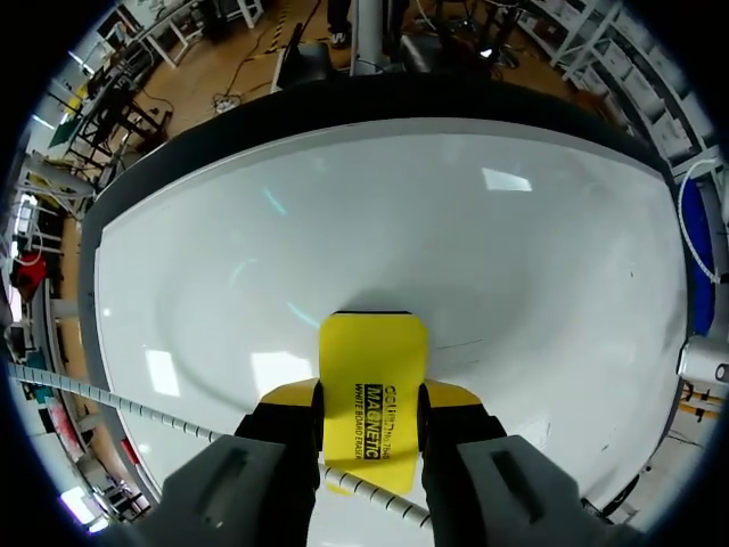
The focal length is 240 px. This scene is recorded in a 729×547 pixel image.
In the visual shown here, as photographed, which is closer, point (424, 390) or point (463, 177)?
point (424, 390)

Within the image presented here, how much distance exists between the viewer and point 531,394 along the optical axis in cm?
12.4

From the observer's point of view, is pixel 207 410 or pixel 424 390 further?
pixel 207 410

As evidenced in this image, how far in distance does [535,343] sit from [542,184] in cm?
11.4

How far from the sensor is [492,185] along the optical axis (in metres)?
0.135

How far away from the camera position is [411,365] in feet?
0.314

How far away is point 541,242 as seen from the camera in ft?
0.430

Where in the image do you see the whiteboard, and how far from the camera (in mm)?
(456,228), 133 mm

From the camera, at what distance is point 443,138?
138mm

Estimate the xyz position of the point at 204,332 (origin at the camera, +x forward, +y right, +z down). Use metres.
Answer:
(0.133, -0.114, 0.036)

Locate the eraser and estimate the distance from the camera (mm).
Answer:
(370, 382), 94 mm

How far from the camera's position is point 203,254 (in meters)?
0.137

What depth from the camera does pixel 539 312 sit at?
0.128 metres

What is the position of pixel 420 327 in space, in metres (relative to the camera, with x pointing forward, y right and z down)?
(0.099, 0.021, 0.021)

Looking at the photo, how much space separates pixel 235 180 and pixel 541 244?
216 millimetres

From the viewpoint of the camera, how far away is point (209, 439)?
0.125m

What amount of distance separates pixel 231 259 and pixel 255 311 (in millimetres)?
38

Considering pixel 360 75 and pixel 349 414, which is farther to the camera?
pixel 360 75

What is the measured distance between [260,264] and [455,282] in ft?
0.380
